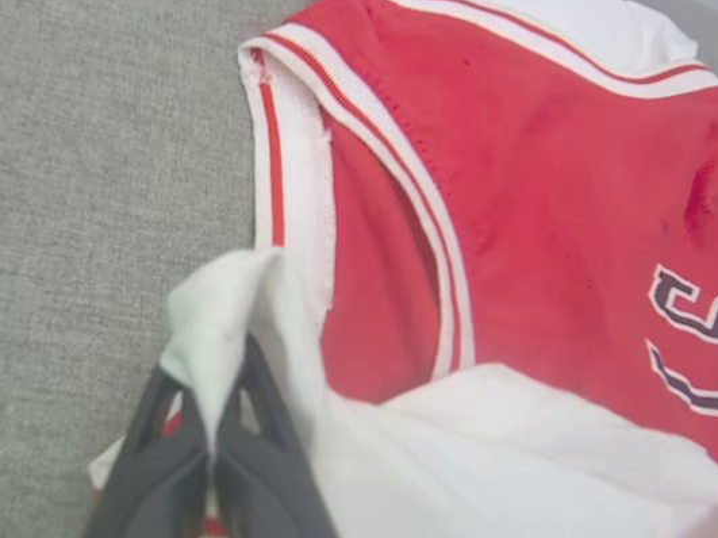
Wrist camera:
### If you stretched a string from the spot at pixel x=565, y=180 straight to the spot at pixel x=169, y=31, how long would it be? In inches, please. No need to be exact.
They're about 5 inches apart.

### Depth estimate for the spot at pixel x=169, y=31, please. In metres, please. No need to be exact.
Around 0.21 metres.

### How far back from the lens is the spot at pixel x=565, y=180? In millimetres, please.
Around 235 millimetres.

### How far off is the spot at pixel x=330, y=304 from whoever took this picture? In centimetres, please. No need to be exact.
17 centimetres.

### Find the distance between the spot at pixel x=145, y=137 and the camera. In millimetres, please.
Roughly 182 millimetres.

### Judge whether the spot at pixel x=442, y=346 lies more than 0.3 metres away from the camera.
No

